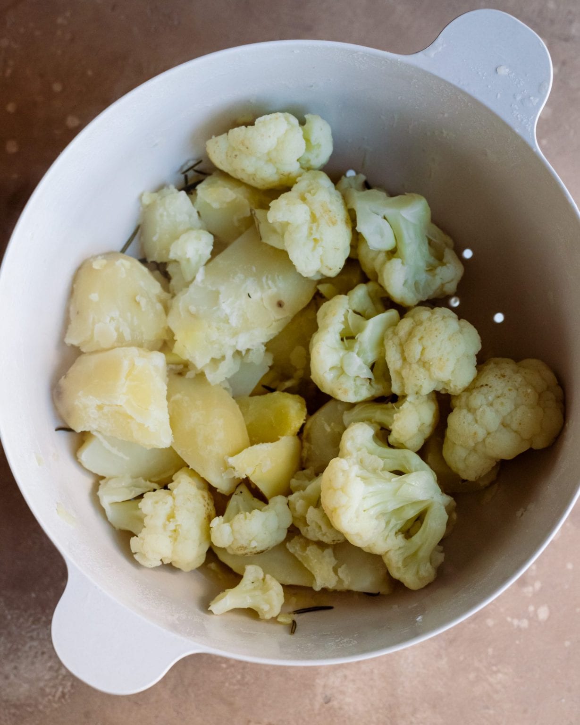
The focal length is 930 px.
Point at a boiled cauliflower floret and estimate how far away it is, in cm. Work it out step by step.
Location: (386, 505)
Edges: (343, 435), (434, 576)
Span in the image = sqrt((434 - 343)^2 + (576 - 435)^2) = 168 px
Actual span: about 6.7 cm
Depth = focal length * actual span / span in the image = 930 * 6.7 / 168 = 37.1 cm
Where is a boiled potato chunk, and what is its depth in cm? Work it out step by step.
Location: (298, 575)
Edges: (217, 556), (389, 576)
Span in the image = sqrt((389 - 217)^2 + (576 - 556)^2) = 173 px
Actual span: about 7.2 cm
Depth = focal length * actual span / span in the image = 930 * 7.2 / 173 = 38.7 cm
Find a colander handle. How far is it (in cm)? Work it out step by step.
Location: (110, 639)
Edges: (56, 606), (163, 673)
Span in the image = sqrt((163 - 56)^2 + (673 - 606)^2) = 126 px
Actual span: about 4.7 cm
Depth = focal length * actual span / span in the image = 930 * 4.7 / 126 = 34.7 cm
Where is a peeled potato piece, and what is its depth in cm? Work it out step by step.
Location: (206, 428)
Edges: (186, 378), (231, 492)
Span in the image = sqrt((231 - 186)^2 + (492 - 378)^2) = 123 px
Actual span: about 5.1 cm
Depth = focal length * actual span / span in the image = 930 * 5.1 / 123 = 38.6 cm
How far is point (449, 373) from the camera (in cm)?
37.1
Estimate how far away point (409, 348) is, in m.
0.374
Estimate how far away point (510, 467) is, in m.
0.386
